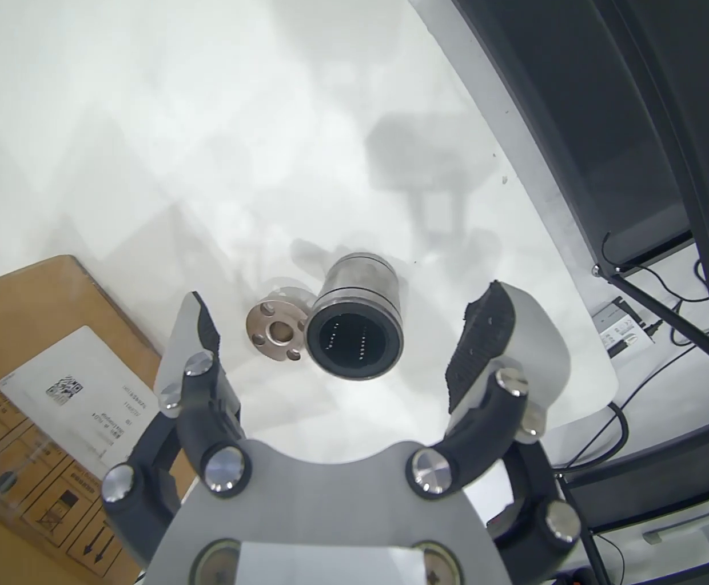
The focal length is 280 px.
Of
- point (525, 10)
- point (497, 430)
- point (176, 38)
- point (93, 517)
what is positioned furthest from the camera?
point (525, 10)

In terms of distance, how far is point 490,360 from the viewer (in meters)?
0.08

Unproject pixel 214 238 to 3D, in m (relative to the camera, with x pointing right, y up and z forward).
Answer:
(-0.107, 0.041, 0.197)

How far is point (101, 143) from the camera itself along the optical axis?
176 mm

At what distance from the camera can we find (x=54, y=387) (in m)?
0.18

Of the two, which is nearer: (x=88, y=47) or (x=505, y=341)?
(x=505, y=341)

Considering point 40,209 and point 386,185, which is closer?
point 386,185

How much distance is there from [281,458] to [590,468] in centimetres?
149.7

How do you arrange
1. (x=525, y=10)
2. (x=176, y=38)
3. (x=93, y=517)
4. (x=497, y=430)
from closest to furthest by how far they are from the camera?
1. (x=497, y=430)
2. (x=176, y=38)
3. (x=93, y=517)
4. (x=525, y=10)

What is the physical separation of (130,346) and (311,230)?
0.724ft

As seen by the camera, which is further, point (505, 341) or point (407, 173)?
point (407, 173)

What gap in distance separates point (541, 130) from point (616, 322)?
56.0cm

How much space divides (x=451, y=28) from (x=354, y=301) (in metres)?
0.81

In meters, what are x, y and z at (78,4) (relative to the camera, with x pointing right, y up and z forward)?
(-0.179, 0.188, 0.134)

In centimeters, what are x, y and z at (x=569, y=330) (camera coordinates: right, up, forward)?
(14.9, -2.7, 19.2)

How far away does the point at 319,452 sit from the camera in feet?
0.95

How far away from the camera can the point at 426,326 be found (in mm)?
203

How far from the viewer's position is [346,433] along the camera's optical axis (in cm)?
26.9

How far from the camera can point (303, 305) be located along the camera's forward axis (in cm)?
19.8

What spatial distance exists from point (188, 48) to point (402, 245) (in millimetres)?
175

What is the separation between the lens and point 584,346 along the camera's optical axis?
0.20 metres

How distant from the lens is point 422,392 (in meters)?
0.23

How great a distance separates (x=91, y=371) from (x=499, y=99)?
88.6 cm
